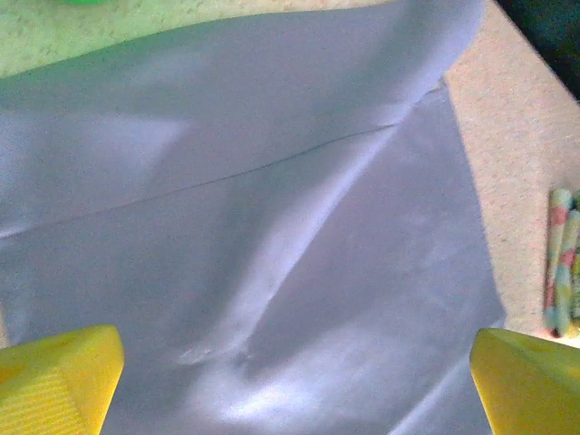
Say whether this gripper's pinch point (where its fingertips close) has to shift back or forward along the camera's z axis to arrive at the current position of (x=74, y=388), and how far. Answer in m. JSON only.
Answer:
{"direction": "back", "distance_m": 0.018}

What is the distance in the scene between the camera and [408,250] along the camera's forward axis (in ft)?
1.031

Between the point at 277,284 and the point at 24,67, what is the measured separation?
0.618 ft

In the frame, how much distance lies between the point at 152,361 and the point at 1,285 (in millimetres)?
84

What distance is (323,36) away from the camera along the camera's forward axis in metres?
0.285

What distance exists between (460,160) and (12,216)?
37.6cm

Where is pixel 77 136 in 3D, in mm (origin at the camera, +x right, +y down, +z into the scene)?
(-114, -43, 188)

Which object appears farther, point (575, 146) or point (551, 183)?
point (575, 146)

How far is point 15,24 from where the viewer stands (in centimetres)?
17.8

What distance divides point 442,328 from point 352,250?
132 millimetres

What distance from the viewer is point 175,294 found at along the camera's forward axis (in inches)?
8.17

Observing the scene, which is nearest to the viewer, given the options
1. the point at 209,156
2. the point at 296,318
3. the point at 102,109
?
the point at 102,109

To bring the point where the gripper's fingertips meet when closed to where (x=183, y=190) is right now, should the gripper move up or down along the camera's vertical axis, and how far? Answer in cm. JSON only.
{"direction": "up", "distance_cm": 5.0}

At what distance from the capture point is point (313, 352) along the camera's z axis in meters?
0.253

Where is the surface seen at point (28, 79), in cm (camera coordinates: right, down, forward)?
(-13.4, -7.1, 17.9)

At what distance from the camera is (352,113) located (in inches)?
11.47

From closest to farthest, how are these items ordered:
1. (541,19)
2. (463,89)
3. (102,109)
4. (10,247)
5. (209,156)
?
1. (10,247)
2. (102,109)
3. (209,156)
4. (463,89)
5. (541,19)

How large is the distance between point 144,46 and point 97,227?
0.111 metres

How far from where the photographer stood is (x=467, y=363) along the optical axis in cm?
34.4

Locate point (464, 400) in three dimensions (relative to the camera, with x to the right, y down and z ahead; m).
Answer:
(0.168, 0.177, 0.337)

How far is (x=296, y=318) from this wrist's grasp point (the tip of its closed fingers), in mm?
160

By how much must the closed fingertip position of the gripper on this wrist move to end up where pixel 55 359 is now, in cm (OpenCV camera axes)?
(-4.9, -0.5, -2.2)

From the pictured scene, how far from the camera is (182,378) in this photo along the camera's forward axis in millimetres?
205

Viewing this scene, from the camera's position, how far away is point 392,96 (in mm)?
316

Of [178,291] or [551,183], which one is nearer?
[178,291]

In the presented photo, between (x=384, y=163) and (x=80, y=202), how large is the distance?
0.763 ft
